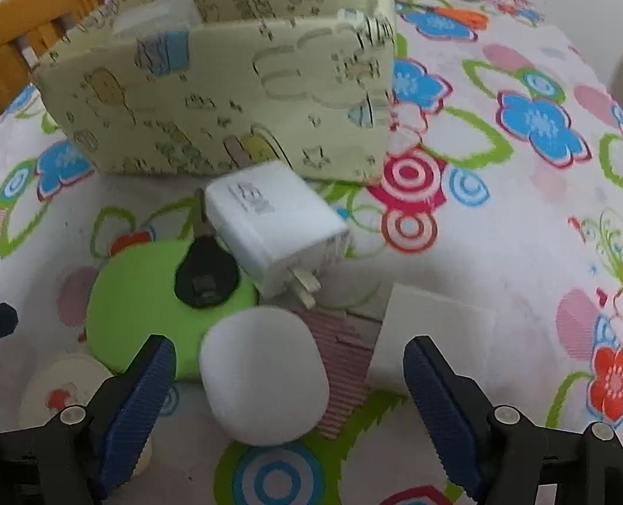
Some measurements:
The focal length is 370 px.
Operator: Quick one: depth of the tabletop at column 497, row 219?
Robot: 182 millimetres.
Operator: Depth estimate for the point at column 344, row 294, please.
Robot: 168 millimetres.
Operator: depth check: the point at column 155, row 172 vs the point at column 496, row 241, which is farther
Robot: The point at column 155, row 172.
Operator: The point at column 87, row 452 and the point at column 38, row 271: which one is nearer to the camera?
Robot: The point at column 87, row 452.
